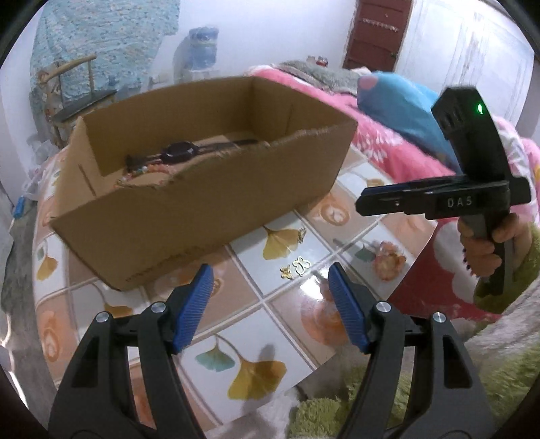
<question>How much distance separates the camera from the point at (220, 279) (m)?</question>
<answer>~0.186 m.</answer>
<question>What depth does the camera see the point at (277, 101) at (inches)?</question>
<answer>~11.7 in.</answer>
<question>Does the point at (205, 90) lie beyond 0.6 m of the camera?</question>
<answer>No.</answer>
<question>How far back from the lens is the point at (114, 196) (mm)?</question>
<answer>~92 mm.</answer>
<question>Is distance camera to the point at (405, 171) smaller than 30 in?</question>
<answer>Yes.</answer>
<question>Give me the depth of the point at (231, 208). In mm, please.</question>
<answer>~174 mm.</answer>
